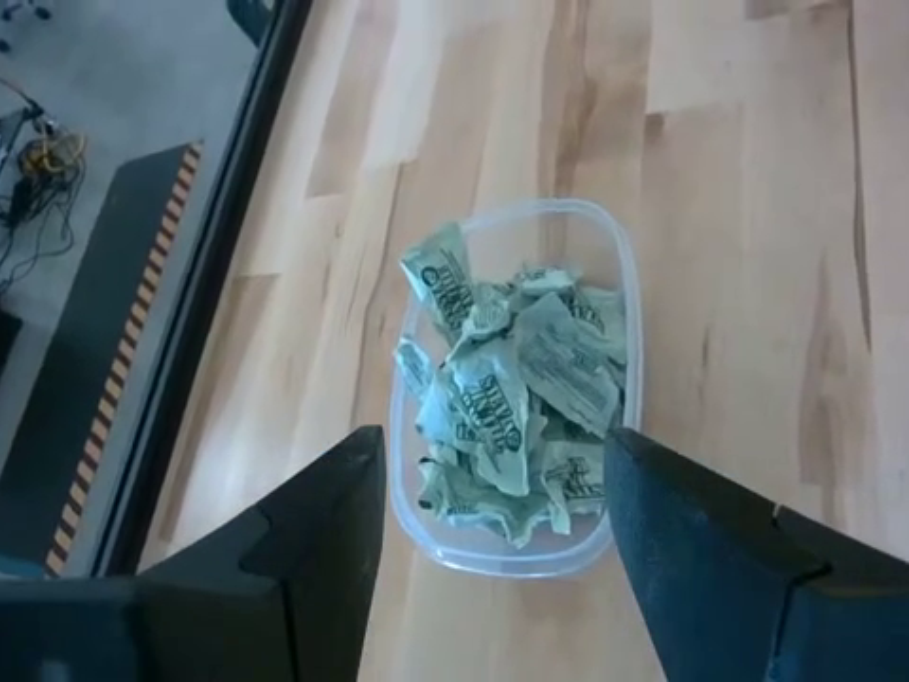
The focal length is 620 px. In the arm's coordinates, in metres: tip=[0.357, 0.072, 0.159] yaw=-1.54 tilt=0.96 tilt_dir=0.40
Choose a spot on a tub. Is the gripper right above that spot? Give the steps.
Tub: at (625, 302)
Where the gripper would land: (656, 579)
Offset right in the image ≈ 0.009 m (as if seen from straight overhead; perspective puts the point's pixel left of the landing spot)
Offset up in the image ≈ 0.107 m
Image right, in the arm's axes = (cos(yaw), sin(yaw)) = (cos(-1.54), sin(-1.54)) = (0.031, -1.000)
Image up, in the arm's axes = (-sin(yaw), cos(yaw)) = (1.000, 0.031)
Move = offset right × image right + offset up × image up = 0.009 × (0.031, -1.000) + 0.107 × (1.000, 0.031) = (0.107, -0.006) m
New position = tip + move = (0.357, 0.072) + (0.107, -0.006) = (0.464, 0.066) m
Length of the move = √(0.107² + (-0.006)²) = 0.107 m
Lined up (within 0.02 m)? 0.107 ≥ 0.02, so no
